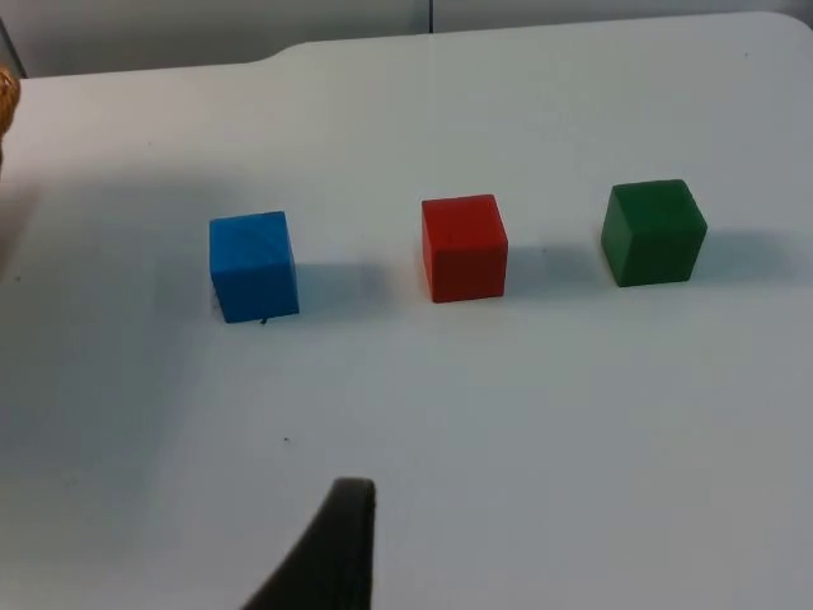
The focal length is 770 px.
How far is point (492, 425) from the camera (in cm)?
45.3
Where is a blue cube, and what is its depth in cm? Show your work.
Position in the image: (252, 266)
Opposite edges: (245, 215), (258, 319)
Apparent size = √((258 - 245)² + (319 - 215)²) = 105 px
Physical size ≈ 6.9 cm
Distance from the camera = focal length × physical size / apparent size = 770 × 6.9 / 105 = 50.6 cm
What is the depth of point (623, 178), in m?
0.599
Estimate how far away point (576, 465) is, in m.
0.433
